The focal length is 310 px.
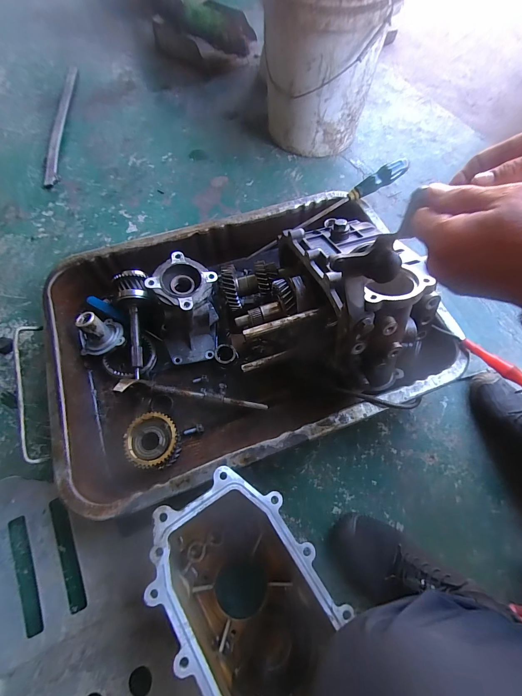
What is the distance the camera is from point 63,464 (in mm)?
406

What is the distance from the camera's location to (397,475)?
1.655ft

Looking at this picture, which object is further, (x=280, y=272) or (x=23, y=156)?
(x=23, y=156)

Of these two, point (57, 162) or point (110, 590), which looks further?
point (57, 162)

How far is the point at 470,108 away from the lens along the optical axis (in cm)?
114.0

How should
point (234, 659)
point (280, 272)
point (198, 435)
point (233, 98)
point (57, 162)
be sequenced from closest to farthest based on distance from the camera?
1. point (234, 659)
2. point (198, 435)
3. point (280, 272)
4. point (57, 162)
5. point (233, 98)

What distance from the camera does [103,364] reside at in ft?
1.78

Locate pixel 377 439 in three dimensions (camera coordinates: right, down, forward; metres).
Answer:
(0.201, 0.158, 0.529)

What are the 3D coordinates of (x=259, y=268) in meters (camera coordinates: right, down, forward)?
(-0.003, -0.147, 0.564)

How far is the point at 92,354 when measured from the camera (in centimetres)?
53.8

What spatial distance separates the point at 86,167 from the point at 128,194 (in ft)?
0.47

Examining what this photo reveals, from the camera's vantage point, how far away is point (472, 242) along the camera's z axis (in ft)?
0.65

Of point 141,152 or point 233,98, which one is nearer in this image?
point 141,152

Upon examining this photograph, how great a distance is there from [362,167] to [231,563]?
92.8cm

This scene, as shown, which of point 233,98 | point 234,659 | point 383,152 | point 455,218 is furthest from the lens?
point 233,98

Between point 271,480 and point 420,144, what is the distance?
3.156ft

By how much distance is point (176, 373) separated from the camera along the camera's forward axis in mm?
556

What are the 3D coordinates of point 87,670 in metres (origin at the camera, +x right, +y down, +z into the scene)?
(-0.215, 0.400, 0.380)

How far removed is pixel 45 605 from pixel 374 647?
484mm

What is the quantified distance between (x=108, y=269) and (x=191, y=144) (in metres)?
0.50

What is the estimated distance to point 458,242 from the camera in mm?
204

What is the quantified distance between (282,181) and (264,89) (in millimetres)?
447

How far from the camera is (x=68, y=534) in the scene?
452mm
